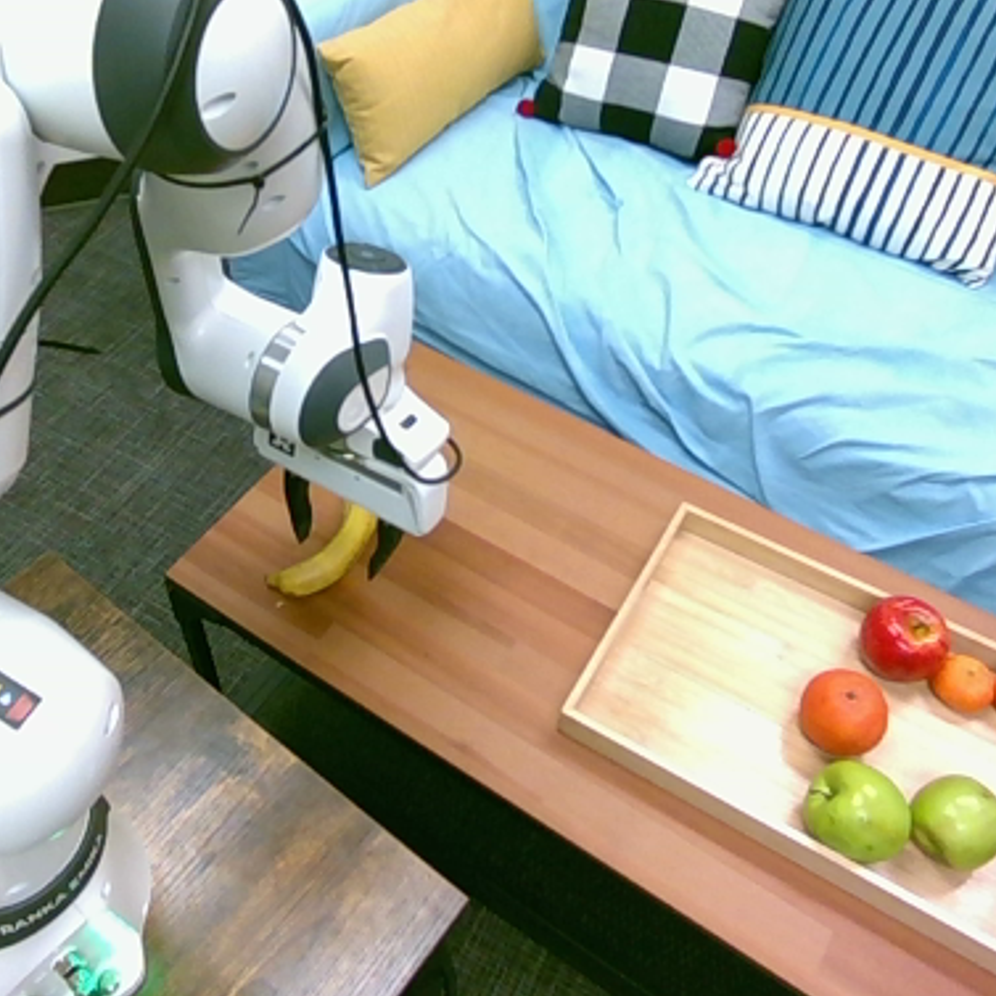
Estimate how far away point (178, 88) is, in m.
0.431
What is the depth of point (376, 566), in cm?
103.7
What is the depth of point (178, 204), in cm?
65.8
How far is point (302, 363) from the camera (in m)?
0.805
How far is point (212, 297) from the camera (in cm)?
82.4
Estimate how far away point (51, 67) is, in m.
0.452
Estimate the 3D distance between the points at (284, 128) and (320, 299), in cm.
35.5
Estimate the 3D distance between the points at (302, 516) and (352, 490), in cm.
9.5
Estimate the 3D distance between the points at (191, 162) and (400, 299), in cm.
41.7
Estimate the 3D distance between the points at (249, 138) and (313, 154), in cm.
16.1
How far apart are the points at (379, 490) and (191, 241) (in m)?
0.355
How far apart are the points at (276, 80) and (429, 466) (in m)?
0.529
